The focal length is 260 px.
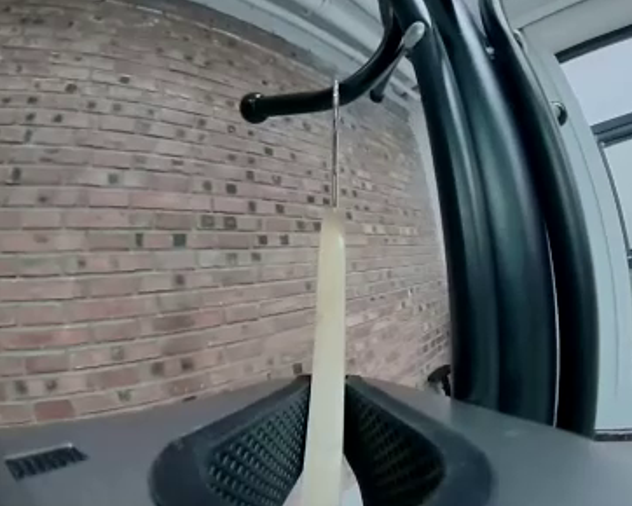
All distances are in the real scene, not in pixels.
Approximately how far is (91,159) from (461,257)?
2.933 feet

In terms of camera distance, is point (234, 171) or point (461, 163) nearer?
point (461, 163)

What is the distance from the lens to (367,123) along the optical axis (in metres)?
1.47

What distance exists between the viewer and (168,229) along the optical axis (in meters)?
0.72

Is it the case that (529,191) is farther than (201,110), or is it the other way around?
(201,110)

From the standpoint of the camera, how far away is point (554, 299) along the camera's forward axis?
0.210 feet

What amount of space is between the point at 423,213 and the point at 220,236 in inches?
53.49

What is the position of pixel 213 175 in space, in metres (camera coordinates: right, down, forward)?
(-0.342, -0.255, 0.830)

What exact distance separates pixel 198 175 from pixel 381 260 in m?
0.92

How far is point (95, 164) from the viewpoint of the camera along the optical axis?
60.1 centimetres

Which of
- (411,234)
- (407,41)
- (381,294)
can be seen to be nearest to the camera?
(407,41)

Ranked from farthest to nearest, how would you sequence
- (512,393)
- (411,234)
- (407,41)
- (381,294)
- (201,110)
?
1. (411,234)
2. (381,294)
3. (201,110)
4. (407,41)
5. (512,393)

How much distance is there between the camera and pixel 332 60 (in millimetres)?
1387

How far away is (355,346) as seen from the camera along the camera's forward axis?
110.0cm

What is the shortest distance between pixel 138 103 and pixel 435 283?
1780 millimetres

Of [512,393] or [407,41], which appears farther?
[407,41]

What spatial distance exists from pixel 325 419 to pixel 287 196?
960mm

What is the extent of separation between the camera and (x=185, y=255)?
74.1 cm

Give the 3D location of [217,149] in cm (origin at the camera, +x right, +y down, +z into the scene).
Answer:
(-34.5, -35.6, 84.9)

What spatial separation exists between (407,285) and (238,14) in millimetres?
1663

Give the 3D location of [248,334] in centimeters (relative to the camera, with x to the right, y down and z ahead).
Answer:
(-21.6, 26.1, 82.5)

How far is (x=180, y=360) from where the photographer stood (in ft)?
2.24

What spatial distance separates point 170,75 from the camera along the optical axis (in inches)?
29.98
